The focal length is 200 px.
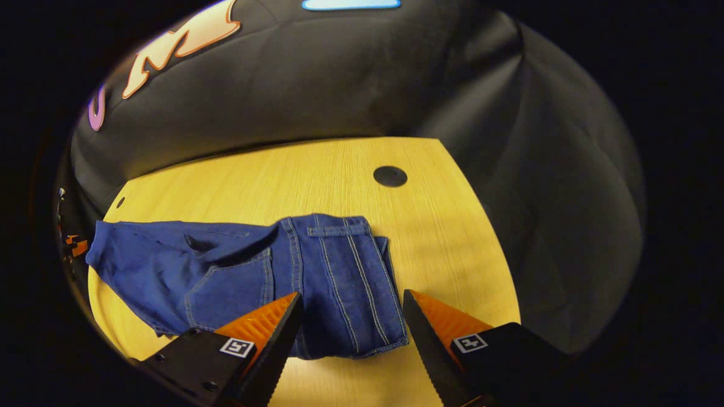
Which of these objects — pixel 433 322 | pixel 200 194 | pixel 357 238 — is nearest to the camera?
pixel 433 322

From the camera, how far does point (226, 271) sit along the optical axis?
0.554 feet

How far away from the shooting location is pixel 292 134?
365 mm

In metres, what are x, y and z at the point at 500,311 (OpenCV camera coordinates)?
(0.168, 0.140, 0.157)

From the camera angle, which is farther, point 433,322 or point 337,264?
point 337,264

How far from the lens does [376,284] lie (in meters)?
0.171

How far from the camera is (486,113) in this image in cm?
33.6

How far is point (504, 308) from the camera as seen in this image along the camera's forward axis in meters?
0.158

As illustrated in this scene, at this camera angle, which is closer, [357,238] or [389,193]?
[357,238]

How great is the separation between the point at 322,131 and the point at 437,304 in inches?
15.00

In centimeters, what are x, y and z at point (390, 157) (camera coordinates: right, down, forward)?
(5.4, -9.7, 35.7)

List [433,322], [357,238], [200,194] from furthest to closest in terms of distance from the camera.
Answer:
[200,194], [357,238], [433,322]

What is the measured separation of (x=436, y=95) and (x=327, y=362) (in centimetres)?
48.2

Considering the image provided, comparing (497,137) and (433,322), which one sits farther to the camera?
(497,137)

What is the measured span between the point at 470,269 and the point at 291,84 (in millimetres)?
409

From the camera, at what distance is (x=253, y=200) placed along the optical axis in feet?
0.913

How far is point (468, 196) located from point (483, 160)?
0.786ft

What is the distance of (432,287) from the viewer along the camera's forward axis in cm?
18.7

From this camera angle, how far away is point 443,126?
0.377 meters

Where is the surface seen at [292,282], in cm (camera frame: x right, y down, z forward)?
(-6.6, 8.3, 16.4)

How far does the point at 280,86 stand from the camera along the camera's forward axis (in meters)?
0.260

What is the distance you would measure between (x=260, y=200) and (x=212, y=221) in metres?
0.092

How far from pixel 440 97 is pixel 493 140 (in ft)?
0.646
